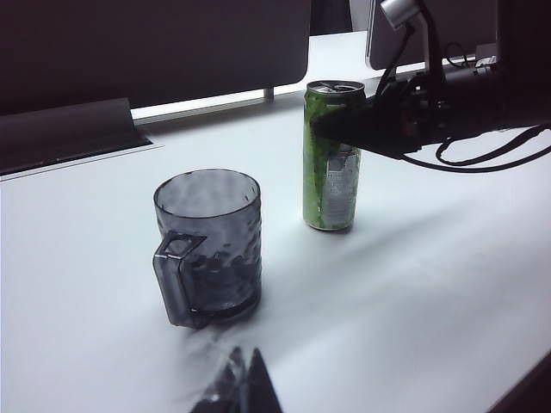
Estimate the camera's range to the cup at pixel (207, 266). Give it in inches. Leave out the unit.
10.4
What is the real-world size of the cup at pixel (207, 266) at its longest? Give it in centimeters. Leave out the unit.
11.6
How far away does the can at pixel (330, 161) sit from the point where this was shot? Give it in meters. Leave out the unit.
0.360
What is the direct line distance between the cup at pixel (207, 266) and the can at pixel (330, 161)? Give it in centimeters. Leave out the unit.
15.7
